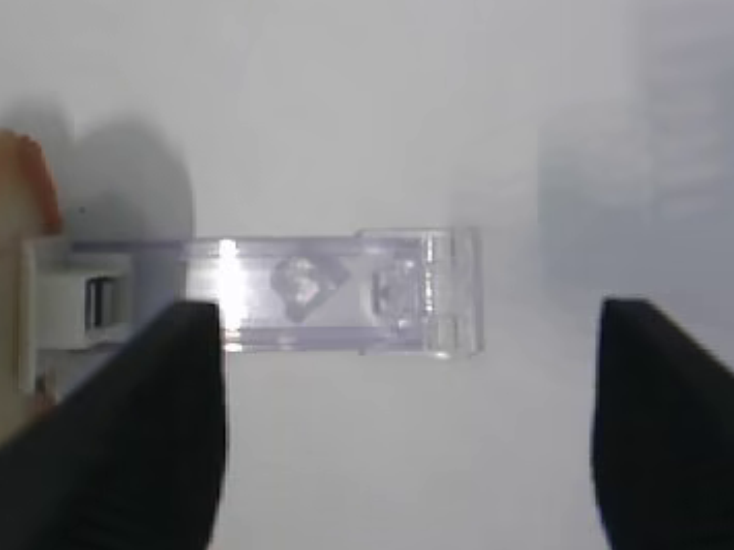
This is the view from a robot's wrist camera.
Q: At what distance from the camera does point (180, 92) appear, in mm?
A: 313 millimeters
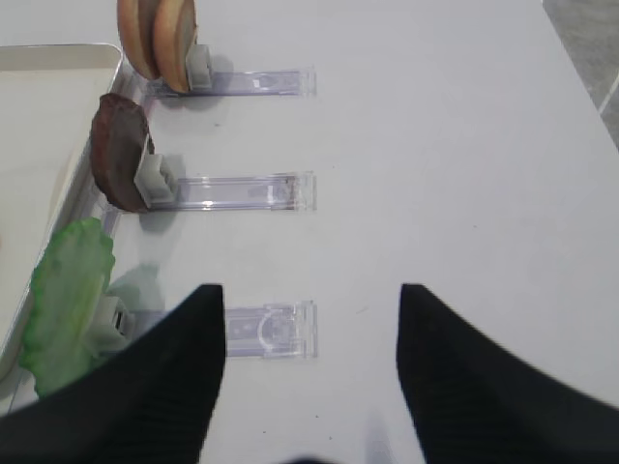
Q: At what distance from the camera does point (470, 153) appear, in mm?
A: 427 millimeters
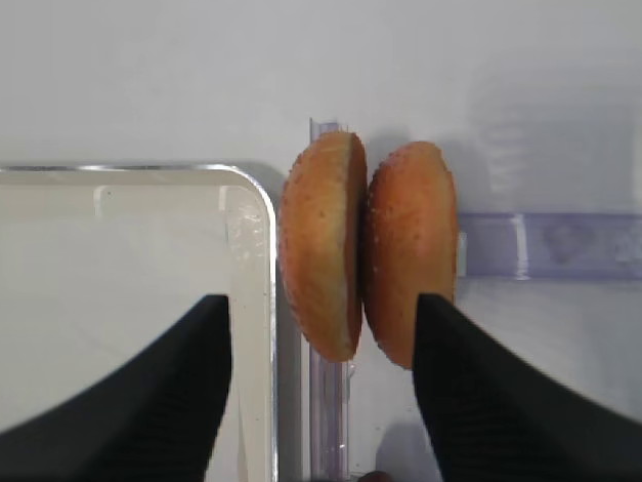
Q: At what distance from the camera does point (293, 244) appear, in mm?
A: 171 millimeters
